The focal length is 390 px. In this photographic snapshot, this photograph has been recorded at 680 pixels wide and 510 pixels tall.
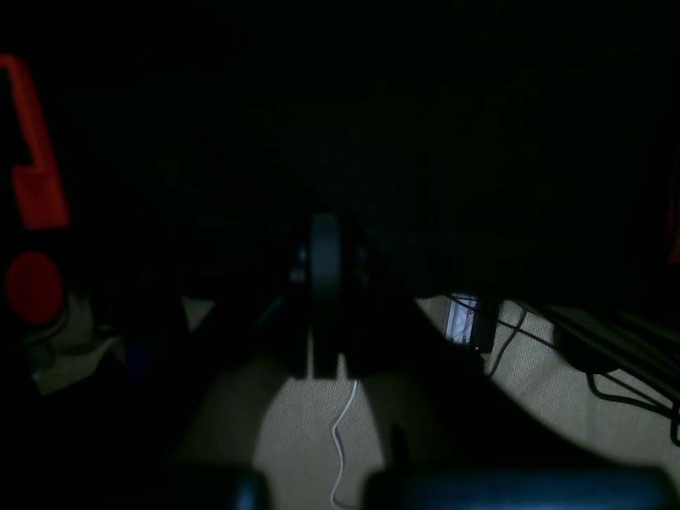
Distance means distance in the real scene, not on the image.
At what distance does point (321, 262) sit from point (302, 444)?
2.696ft

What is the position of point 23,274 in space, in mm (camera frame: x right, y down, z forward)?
(-100, 6, 116)

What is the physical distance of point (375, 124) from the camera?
133 mm

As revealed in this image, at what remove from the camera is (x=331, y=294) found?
0.095 m

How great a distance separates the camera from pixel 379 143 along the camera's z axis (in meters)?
0.135

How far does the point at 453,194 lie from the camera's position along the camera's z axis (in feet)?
0.464

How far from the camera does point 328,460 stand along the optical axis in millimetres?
812

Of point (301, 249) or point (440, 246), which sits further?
point (440, 246)

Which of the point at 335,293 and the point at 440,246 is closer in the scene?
the point at 335,293

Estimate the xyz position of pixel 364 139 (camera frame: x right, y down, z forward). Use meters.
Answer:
(0.008, -0.040, 0.134)

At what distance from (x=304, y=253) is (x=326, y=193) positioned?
0.165ft

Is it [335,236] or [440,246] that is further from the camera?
[440,246]

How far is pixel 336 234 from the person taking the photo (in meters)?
0.099

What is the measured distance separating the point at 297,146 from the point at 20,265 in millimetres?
97

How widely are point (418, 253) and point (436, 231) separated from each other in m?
0.010

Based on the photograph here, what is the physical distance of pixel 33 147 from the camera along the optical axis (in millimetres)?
120

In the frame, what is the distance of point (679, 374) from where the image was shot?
1.110 ft

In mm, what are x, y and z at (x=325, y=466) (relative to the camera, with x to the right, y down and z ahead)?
(-31, 451, 814)

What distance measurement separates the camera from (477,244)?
0.146 meters
